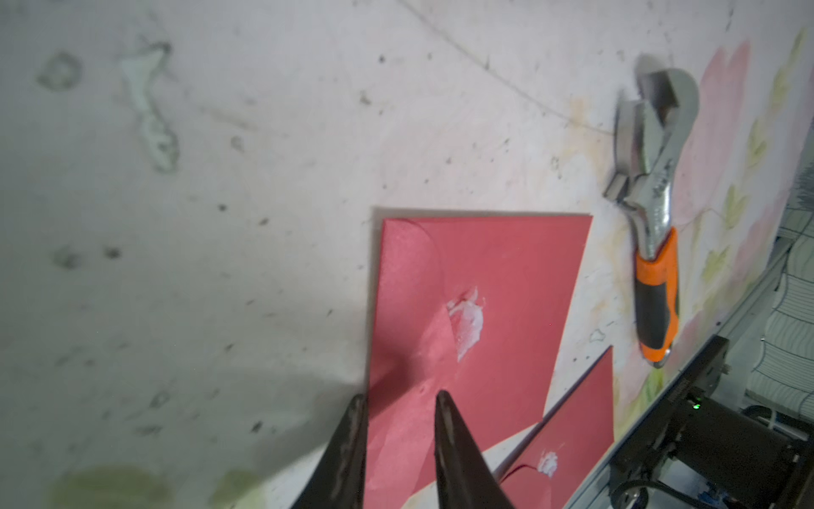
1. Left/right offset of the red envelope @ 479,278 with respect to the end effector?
Estimate: 2.9 cm right.
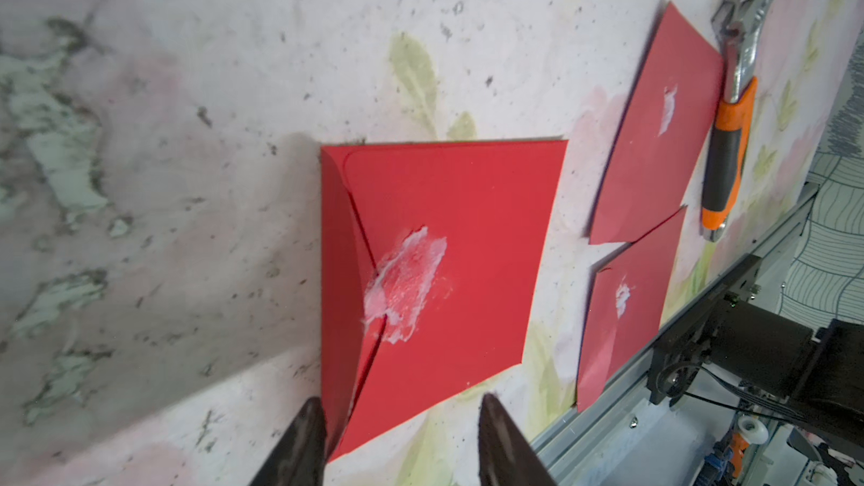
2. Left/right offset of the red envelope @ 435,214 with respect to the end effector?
Estimate: 1.2 cm right.
